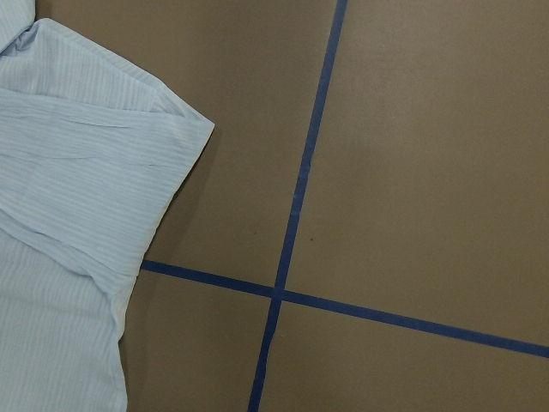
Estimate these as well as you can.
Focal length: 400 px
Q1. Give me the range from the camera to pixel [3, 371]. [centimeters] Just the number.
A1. 37.6

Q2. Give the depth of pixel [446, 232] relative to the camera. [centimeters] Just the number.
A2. 37.7

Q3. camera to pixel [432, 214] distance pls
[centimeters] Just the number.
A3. 37.9

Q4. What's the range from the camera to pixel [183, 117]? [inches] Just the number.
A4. 15.1

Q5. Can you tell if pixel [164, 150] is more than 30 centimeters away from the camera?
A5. yes

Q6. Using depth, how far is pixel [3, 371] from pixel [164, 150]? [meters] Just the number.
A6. 0.260

